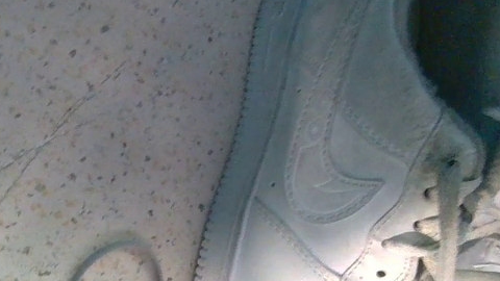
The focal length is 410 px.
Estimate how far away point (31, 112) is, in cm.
17.0
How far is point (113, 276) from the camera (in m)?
0.192
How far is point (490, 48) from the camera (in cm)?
16.8
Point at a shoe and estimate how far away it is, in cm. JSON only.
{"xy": [371, 153], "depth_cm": 15.3}
